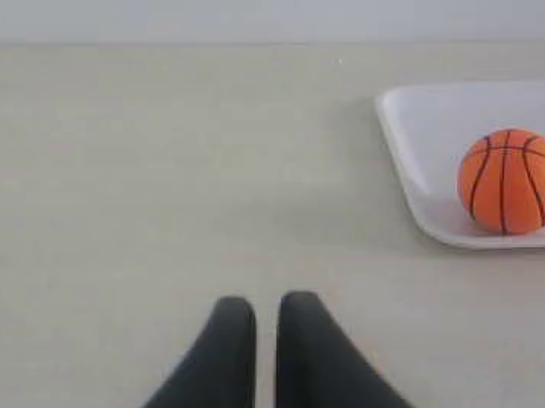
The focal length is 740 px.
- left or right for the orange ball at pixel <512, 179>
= right
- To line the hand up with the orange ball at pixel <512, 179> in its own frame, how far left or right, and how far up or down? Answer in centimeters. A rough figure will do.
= right 13 and down 7
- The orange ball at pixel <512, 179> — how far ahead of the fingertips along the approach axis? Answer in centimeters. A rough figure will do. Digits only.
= 27
